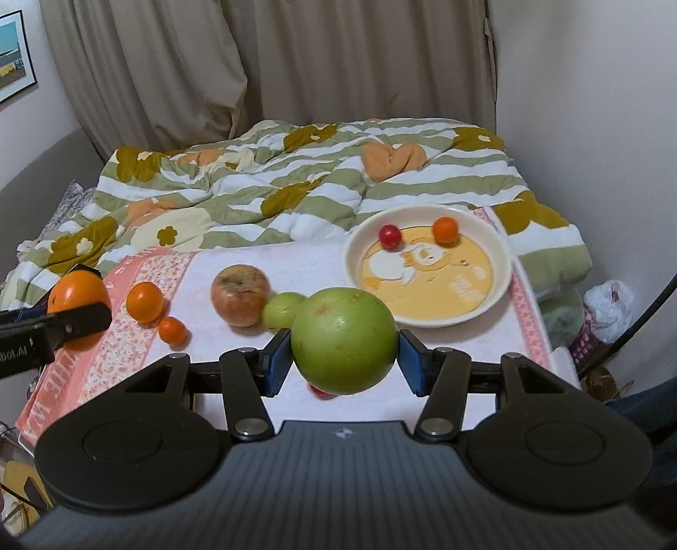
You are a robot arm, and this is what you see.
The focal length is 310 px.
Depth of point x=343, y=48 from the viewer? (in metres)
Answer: Approximately 1.17 m.
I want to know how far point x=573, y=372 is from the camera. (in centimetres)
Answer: It's 21 cm away.
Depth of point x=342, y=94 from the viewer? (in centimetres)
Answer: Its depth is about 134 cm.
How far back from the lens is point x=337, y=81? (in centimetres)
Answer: Close to 129 cm.
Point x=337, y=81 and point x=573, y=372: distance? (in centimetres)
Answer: Straight line: 143 cm.
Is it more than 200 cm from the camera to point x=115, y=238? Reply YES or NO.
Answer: NO
